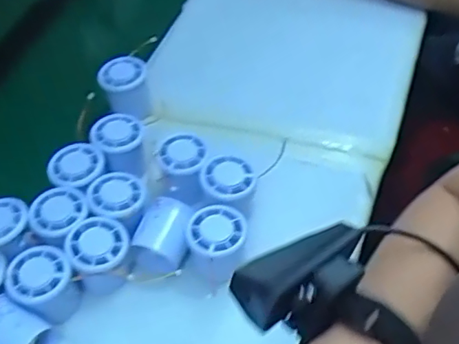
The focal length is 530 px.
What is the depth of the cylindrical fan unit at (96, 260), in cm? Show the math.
Opposite edges: (96, 216), (96, 295)
True size ≈ 7.4 cm
Size in the image = 295 - 216 = 79 px
Depth = focal length × true size / size in the image = 530 × 7.4 / 79 = 49.6 cm
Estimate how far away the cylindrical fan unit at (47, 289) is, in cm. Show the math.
Opposite edges: (50, 246), (50, 323)
True size ≈ 7.1 cm
Size in the image = 323 - 246 = 77 px
Depth = focal length × true size / size in the image = 530 × 7.1 / 77 = 48.9 cm
